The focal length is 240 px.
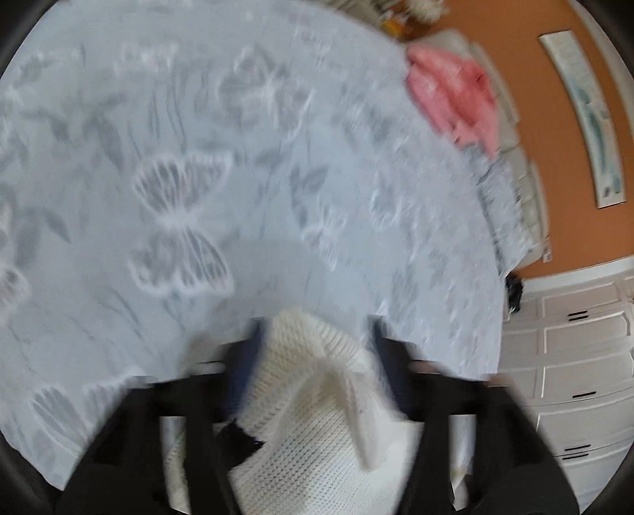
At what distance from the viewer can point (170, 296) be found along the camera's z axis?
5.65 inches

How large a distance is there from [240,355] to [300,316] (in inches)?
4.99

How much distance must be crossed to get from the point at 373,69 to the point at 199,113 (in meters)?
0.517

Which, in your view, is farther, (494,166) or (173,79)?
(494,166)

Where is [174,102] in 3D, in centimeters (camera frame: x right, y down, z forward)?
(-12.6, -13.7, 15.6)

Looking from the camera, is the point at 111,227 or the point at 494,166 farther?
the point at 494,166

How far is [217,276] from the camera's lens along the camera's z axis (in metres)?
0.169

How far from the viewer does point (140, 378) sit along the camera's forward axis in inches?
4.57

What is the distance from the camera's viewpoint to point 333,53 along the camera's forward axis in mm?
356

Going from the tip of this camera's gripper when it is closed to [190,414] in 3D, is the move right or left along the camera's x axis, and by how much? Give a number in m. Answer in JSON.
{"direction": "left", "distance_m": 0.035}

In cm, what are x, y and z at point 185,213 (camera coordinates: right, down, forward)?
(-9.6, -3.2, 15.9)

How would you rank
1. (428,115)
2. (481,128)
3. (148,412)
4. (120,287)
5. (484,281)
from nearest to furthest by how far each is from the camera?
(148,412), (120,287), (428,115), (484,281), (481,128)

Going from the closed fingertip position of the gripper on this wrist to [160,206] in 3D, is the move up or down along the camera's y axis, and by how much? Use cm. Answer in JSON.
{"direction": "up", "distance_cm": 7.1}

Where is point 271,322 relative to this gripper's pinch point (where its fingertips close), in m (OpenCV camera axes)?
(-0.036, 0.018, 0.059)

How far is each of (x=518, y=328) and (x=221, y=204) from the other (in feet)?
8.180

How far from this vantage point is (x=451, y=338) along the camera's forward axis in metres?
0.455

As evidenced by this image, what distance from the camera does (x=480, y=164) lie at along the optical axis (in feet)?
3.409

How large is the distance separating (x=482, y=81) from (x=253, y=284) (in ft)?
5.256

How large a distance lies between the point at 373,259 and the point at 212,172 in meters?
0.211

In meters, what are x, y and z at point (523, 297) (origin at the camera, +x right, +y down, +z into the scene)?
(2.121, 0.410, 1.795)

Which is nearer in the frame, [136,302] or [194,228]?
[136,302]

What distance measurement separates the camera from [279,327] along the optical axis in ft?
0.621

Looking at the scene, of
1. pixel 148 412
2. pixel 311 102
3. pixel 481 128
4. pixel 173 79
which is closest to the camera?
pixel 148 412

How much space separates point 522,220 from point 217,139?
5.763 feet

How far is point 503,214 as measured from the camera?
108.7 centimetres

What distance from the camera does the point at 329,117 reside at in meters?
0.294

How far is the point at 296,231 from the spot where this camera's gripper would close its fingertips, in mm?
113
